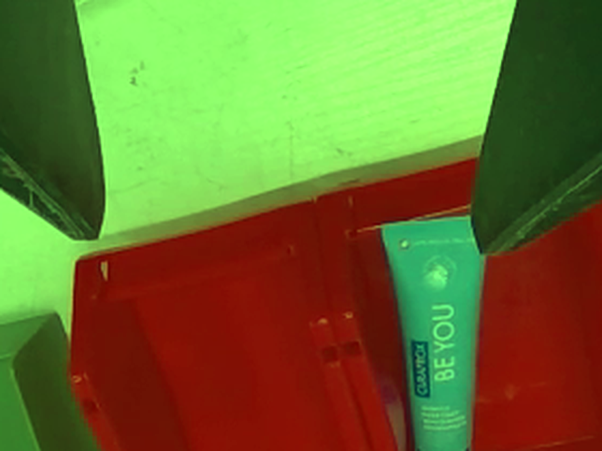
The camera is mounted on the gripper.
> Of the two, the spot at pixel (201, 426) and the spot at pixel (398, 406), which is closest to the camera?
spot at pixel (398, 406)
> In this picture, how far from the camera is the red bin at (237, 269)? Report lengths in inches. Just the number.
15.0
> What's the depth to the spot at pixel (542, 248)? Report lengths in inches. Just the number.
16.1
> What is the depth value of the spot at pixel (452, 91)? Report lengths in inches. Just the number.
15.6
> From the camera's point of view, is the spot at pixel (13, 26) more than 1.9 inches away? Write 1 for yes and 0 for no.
1
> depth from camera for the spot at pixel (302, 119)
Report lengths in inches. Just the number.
16.0
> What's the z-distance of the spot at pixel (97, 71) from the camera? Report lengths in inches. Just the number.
16.0
